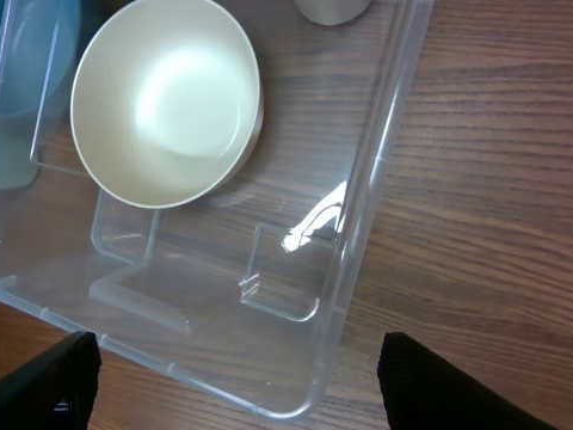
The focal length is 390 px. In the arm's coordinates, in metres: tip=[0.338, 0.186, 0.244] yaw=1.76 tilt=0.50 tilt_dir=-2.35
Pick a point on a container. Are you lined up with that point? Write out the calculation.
Container: pixel (208, 284)
Spot straight below the gripper: (320, 248)
Error right in the image ≈ -0.105 m
Error up in the image ≈ -0.039 m
Image right, in the arm's axes = (cos(yaw), sin(yaw)) = (cos(1.76), sin(1.76)) = (-0.188, 0.982)
Image up, in the arm's axes = (-sin(yaw), cos(yaw)) = (-0.982, -0.188)
Move = error right * image right + error up * image up = -0.105 * (-0.188, 0.982) + (-0.039) * (-0.982, -0.188) = (0.058, -0.096) m
Target = tip + move = (0.338, 0.186) + (0.058, -0.096) = (0.396, 0.090) m
Length of the move = sqrt(0.058^2 + (-0.096)^2) = 0.112 m
Lined up (within 0.02 m)? 0.112 >= 0.02, so no
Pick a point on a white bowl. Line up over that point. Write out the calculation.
White bowl: pixel (168, 96)
Spot straight below the gripper: (320, 248)
Error right in the image ≈ -0.145 m
Error up in the image ≈ 0.143 m
Image right, in the arm's axes = (cos(yaw), sin(yaw)) = (cos(1.76), sin(1.76)) = (-0.188, 0.982)
Image up, in the arm's axes = (-sin(yaw), cos(yaw)) = (-0.982, -0.188)
Move = error right * image right + error up * image up = -0.145 * (-0.188, 0.982) + 0.143 * (-0.982, -0.188) = (-0.113, -0.169) m
Target = tip + move = (0.338, 0.186) + (-0.113, -0.169) = (0.225, 0.017) m
Length of the move = sqrt((-0.113)^2 + (-0.169)^2) = 0.203 m
Lined up to begin with (within 0.02 m)? 0.203 >= 0.02, so no
